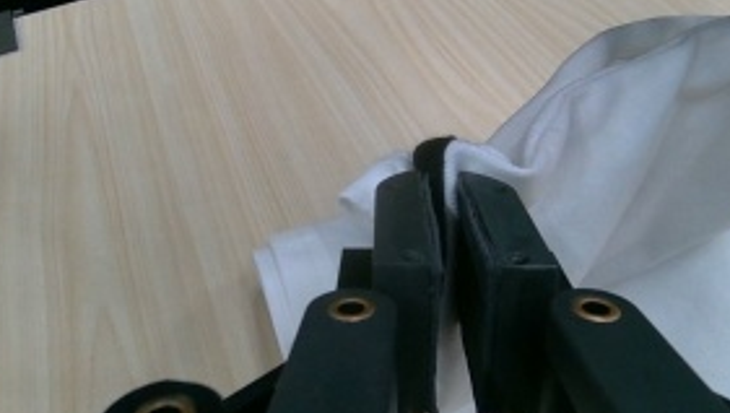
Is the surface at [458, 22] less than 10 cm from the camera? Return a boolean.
false
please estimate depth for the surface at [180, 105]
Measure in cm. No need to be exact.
31 cm
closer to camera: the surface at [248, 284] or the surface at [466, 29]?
the surface at [248, 284]
